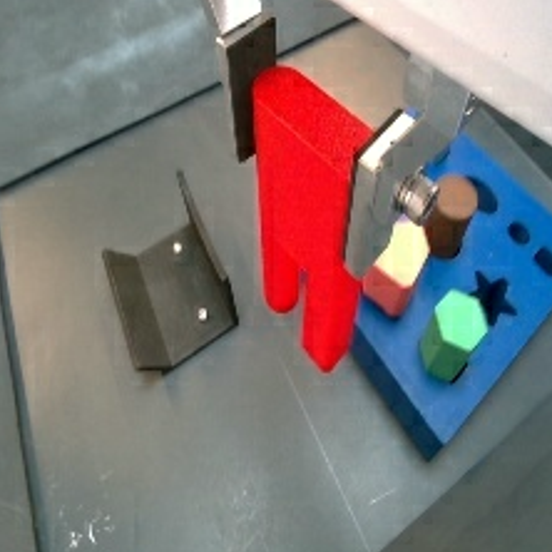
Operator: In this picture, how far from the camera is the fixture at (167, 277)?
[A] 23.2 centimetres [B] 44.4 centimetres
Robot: [B]
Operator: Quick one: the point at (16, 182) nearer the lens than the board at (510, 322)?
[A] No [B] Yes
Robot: [A]
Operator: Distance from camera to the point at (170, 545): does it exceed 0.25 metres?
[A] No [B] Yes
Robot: [B]
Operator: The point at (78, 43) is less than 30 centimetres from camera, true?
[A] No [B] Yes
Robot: [A]
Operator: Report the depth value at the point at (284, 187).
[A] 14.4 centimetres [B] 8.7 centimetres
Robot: [A]
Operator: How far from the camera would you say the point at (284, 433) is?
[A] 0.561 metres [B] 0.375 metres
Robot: [B]
